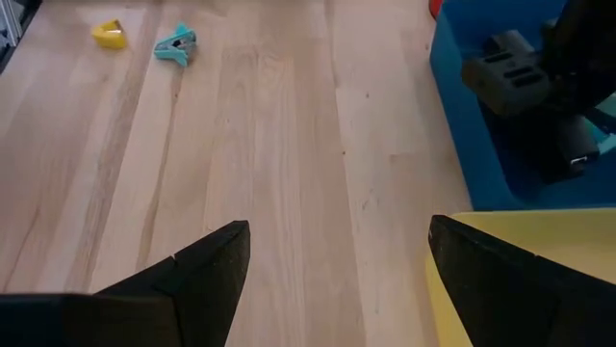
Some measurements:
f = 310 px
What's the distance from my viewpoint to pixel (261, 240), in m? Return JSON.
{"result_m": 0.288}

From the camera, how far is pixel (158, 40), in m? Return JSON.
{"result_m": 0.426}

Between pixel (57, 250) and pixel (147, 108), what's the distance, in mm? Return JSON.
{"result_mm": 175}

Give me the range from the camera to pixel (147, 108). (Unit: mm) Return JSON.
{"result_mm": 367}

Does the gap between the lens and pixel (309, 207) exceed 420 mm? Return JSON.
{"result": false}

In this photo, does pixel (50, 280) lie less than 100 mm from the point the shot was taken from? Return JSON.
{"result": false}

